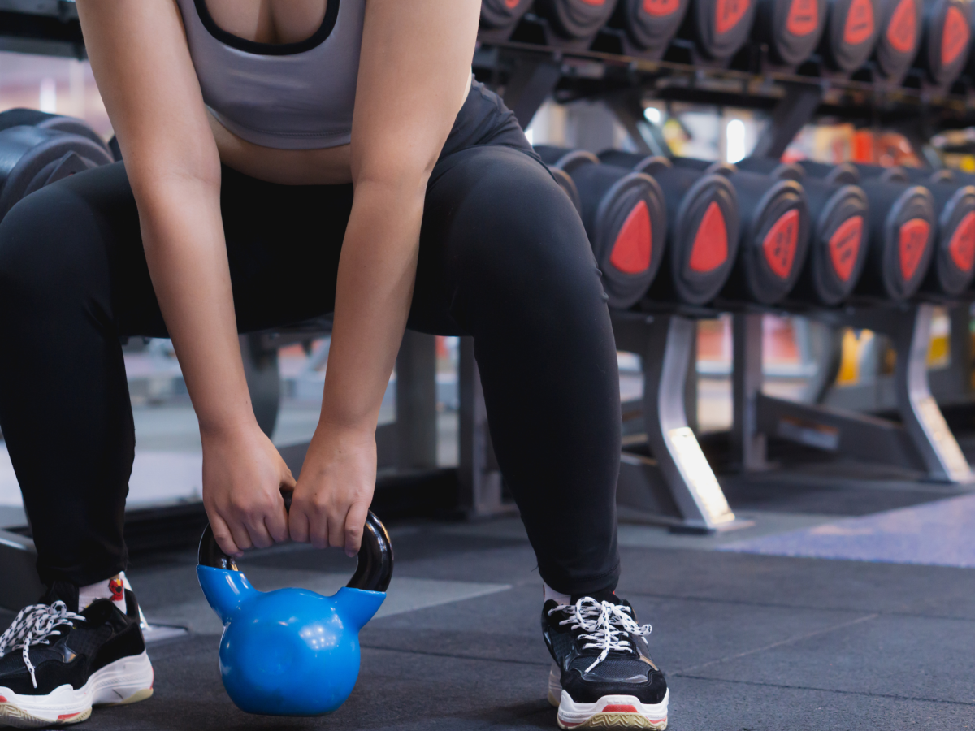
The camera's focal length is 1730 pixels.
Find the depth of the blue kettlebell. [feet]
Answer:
4.9 ft
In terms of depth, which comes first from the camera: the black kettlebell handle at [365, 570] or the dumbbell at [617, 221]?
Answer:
the black kettlebell handle
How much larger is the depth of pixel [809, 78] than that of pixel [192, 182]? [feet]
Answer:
6.0 ft
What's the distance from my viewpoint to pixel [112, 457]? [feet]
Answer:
5.3 ft
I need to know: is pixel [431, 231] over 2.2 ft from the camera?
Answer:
yes
